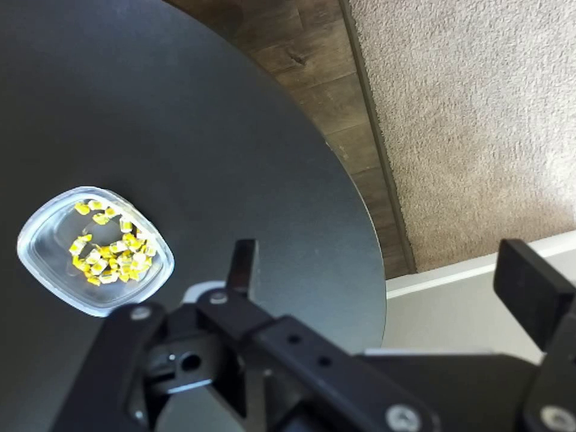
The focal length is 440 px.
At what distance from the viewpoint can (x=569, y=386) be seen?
0.07 meters

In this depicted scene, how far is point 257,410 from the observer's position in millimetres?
101

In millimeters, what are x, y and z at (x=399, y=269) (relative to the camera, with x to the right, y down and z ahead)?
(411, 198, 1613)

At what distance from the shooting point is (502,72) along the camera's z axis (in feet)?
4.17

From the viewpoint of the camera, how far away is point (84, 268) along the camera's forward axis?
2.058ft

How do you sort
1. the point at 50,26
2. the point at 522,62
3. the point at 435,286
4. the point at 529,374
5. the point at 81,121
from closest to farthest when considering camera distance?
1. the point at 529,374
2. the point at 50,26
3. the point at 81,121
4. the point at 522,62
5. the point at 435,286

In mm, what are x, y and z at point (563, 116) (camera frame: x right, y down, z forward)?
(843, -304, 1333)

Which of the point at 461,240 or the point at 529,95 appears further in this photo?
the point at 461,240

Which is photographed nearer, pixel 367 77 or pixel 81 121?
pixel 81 121

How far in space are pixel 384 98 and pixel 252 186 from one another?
33.54 inches

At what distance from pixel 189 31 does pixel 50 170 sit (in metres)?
0.27

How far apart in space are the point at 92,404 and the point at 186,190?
1.762 feet

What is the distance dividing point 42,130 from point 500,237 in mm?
1450

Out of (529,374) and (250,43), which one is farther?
(250,43)

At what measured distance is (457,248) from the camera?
156.3cm

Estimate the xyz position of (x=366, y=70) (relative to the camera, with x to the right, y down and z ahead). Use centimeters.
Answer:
(22.9, -42.5, 128.2)

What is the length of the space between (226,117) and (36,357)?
540 mm

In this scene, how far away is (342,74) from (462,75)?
1.147 feet

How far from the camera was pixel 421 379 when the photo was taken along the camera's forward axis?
88 millimetres

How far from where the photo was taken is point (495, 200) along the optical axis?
147.0 cm

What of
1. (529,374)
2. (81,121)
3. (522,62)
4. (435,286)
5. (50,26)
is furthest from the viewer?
(435,286)

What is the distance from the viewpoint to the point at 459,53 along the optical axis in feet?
4.09

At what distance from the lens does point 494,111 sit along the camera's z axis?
1.33m
